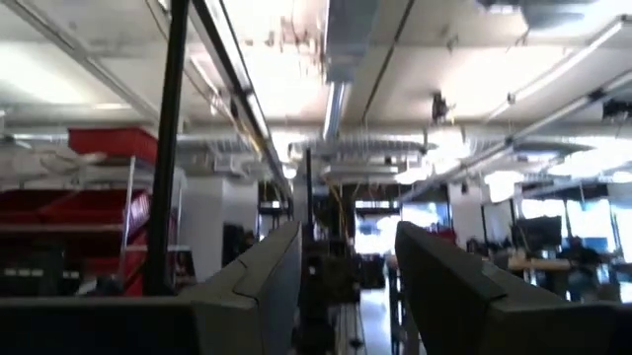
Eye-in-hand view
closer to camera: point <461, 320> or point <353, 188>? Point <461, 320>, I think.
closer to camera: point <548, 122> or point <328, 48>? Point <328, 48>, I think.
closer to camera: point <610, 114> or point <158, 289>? Point <158, 289>, I think.
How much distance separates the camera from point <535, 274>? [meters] Point <535, 274> sits about 2.70 meters away.
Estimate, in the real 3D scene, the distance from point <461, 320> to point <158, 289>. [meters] Roughly 0.78 meters in a straight line.
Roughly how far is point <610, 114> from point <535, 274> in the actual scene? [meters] That's roughly 2.07 meters.
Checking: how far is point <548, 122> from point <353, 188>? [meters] Around 2.65 meters, point to point.
